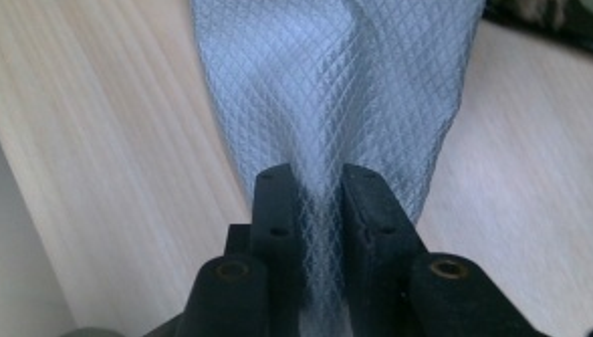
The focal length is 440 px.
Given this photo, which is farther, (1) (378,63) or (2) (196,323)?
(1) (378,63)

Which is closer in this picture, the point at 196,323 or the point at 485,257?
the point at 196,323

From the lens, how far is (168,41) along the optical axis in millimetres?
135

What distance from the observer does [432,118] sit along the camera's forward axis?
0.322ft

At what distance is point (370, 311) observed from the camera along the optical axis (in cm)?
7.4

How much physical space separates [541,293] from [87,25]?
0.15 meters

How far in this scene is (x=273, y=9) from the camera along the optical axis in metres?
0.10

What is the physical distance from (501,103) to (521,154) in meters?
0.01

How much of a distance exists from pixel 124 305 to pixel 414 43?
109 millimetres

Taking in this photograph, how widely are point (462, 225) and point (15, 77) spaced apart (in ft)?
0.48

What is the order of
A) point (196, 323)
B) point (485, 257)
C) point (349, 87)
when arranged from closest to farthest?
point (196, 323), point (349, 87), point (485, 257)

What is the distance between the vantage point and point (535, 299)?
0.391 ft

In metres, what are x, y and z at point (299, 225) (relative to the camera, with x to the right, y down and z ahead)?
(0.001, 0.012, 0.090)

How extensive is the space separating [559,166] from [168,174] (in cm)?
11.0

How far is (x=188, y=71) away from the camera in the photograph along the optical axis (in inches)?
5.25

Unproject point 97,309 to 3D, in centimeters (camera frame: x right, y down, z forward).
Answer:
(-6.1, 4.3, 13.0)

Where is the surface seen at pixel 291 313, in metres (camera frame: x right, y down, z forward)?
(-0.001, 0.025, 0.076)

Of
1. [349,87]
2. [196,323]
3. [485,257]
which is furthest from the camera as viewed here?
[485,257]

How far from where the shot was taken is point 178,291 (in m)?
0.13

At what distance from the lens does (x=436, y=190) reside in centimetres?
12.4

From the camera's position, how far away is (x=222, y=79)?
0.10 m

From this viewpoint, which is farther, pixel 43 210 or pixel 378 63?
pixel 43 210
